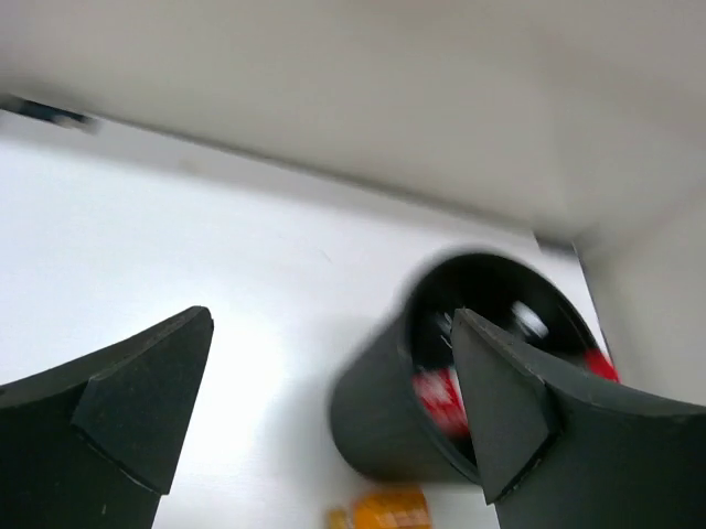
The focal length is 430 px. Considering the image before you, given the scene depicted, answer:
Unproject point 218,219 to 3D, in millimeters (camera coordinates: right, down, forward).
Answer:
(-190, -74, 656)

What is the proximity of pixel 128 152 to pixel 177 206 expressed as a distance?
0.379ft

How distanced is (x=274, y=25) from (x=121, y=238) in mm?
346

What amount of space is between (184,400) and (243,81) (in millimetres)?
589

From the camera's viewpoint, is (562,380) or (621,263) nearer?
(562,380)

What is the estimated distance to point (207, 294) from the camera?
1.956ft

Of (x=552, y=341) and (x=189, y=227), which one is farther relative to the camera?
(x=189, y=227)

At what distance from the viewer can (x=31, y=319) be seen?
1.657 feet

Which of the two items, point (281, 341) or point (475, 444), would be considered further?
point (281, 341)

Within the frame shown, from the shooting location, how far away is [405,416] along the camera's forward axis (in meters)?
0.361

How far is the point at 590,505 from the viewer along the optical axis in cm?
6.8

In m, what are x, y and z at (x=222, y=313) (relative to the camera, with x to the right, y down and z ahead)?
(-0.167, 0.061, 0.592)

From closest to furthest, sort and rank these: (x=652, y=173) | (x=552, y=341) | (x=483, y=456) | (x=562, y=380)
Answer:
(x=562, y=380), (x=483, y=456), (x=552, y=341), (x=652, y=173)

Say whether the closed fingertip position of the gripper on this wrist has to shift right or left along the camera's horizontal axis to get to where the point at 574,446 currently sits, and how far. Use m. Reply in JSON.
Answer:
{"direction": "right", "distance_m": 0.042}

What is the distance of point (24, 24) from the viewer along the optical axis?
21.47 inches

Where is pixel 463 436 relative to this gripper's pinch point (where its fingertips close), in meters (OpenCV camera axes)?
(0.125, 0.152, 0.283)

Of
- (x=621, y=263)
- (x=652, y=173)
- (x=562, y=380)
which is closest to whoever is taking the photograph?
(x=562, y=380)

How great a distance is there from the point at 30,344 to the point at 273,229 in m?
0.347

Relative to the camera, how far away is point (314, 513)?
520 mm

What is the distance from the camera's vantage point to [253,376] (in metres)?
0.568

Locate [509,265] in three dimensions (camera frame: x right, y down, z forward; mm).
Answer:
(173, -4, 455)

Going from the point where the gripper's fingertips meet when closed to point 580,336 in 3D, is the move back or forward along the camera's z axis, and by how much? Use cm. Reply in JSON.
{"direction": "forward", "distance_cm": 29.9}

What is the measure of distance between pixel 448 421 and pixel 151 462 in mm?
376

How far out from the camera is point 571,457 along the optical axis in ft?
0.226

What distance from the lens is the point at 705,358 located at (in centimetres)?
73.7

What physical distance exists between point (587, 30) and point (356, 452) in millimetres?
604

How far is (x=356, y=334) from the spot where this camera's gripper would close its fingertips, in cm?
50.9
